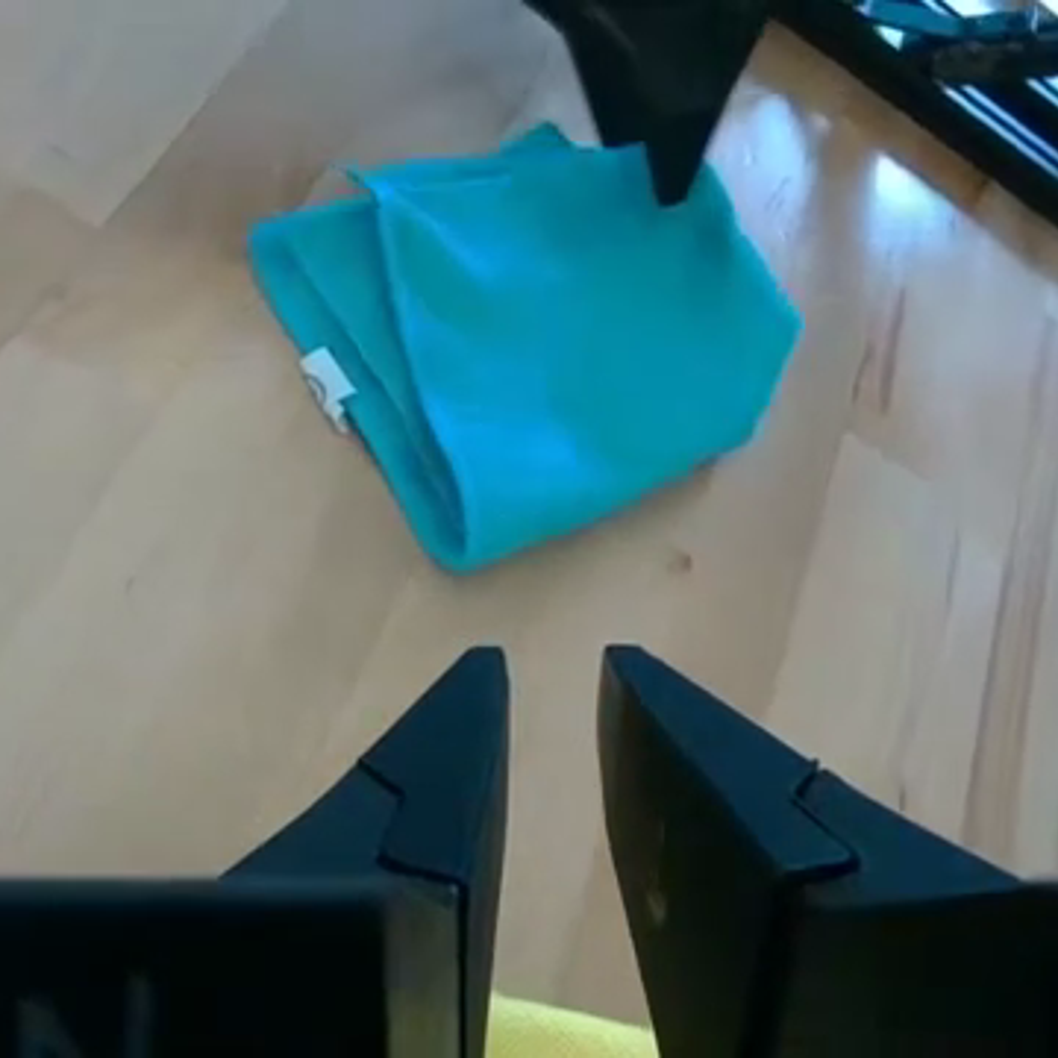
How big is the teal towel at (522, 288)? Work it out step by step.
Actual size ≈ 14.4 cm
Edges: (454, 161), (634, 497)
Apparent size = √((634 - 454)² + (497 - 161)²) = 381 px
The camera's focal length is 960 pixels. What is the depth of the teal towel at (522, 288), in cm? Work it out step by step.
Distance from the camera = focal length · actual size / apparent size = 960 · 14.4 / 381 = 36.3 cm
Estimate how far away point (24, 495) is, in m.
0.277
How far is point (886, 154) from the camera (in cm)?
48.6
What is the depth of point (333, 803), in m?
0.070
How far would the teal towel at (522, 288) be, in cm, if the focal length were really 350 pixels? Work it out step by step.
Distance from the camera = focal length · actual size / apparent size = 350 · 14.4 / 381 = 13.2 cm
